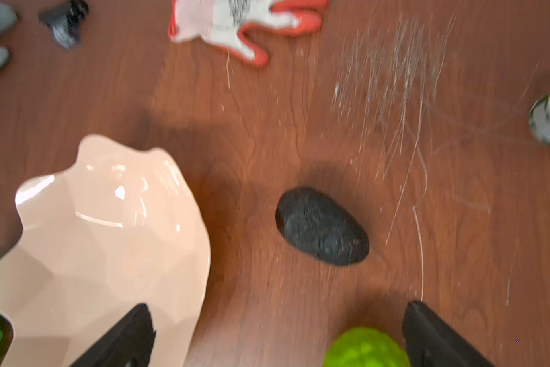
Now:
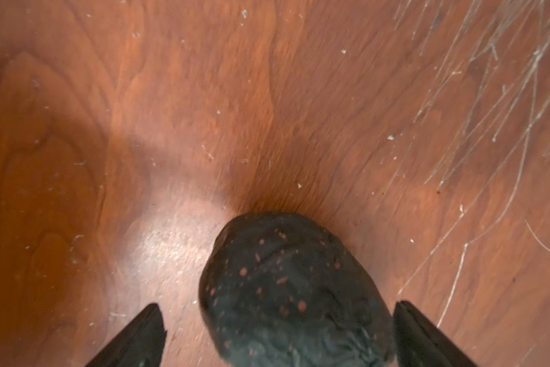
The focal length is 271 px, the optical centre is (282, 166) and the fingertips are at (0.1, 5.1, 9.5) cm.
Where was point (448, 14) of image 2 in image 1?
[358, 112]
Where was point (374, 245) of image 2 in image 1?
[361, 214]
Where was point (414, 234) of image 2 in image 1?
[380, 205]
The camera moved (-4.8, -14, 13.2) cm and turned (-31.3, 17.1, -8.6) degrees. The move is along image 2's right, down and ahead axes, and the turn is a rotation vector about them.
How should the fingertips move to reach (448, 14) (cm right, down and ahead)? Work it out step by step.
Match in image 1: (358, 112)
Lens distortion: small
With the camera's turn undone = (358, 112) rotated by (31.3, -17.1, 8.6) degrees = (306, -64)
Disparity in x = 306 − 448 = -142 px
Pixels from centre = 306 − 282 = 24 px
Depth = (focal length × move right − pixels from centre × move ahead) / disparity = (271 × (-4.8) − 24 × 13.2) / (-142) = (-1300.8 − 316.8) / (-142) = -1617.6 / (-142) = 11.4 cm
Right of the camera ≈ 7.0 cm
Down from the camera ≈ -5.9 cm
Offset = (right, down, depth) − fingertips = (7.0, -5.9, 11.4) − (0.1, 5.1, 9.5) = (6.9, -11.0, 1.9) cm
Between the fingers? no
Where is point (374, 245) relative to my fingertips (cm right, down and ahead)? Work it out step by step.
Match in image 1: (361, 214)
Lens distortion: small
With the camera's turn undone = (361, 214) rotated by (31.3, -17.1, 8.6) degrees = (282, 67)
Disparity in y = 67 − 245 = -178 px
Pixels from centre = 67 − 166 = -99 px
Depth = (focal length × move down − pixels from centre × move ahead) / disparity = (271 × (-14) − (-99) × 13.2) / (-178) = (-3794 − (-1306.8)) / (-178) = -2487.2 / (-178) = 14.0 cm
Right of the camera ≈ 4.7 cm
Down from the camera ≈ 3.8 cm
Offset = (right, down, depth) − fingertips = (4.7, 3.8, 14.0) − (0.1, 5.1, 9.5) = (4.6, -1.3, 4.5) cm
Between the fingers? no
